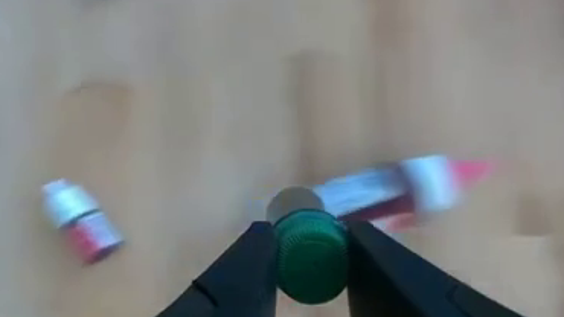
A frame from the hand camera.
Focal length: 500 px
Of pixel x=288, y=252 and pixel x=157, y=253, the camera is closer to pixel x=288, y=252.
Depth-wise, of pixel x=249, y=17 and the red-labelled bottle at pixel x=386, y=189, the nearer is the red-labelled bottle at pixel x=386, y=189.
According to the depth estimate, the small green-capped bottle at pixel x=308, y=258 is 96 millimeters from the camera.
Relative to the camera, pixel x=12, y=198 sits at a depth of 261 millimeters.
